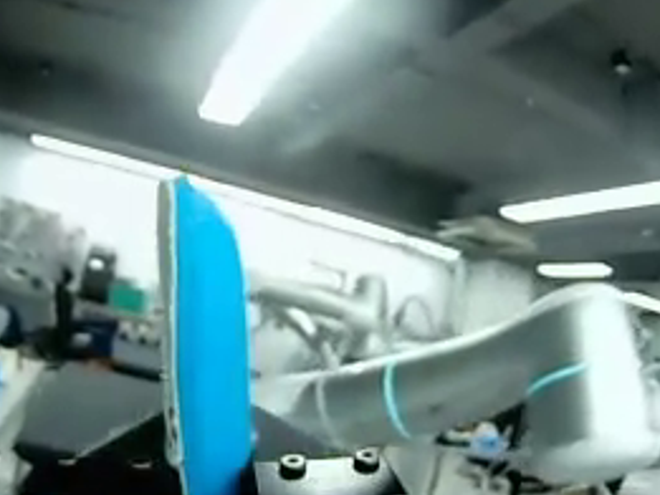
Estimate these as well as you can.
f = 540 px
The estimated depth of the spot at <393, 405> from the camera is 0.58 metres.
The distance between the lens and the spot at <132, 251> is 4.64 metres.
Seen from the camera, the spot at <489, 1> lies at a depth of 2.25 metres.
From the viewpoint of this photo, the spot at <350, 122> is 3.89 metres away.
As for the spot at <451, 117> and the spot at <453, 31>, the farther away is the spot at <451, 117>.
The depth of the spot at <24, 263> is 4.16 metres.
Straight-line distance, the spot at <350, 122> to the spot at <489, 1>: 1.76 metres.
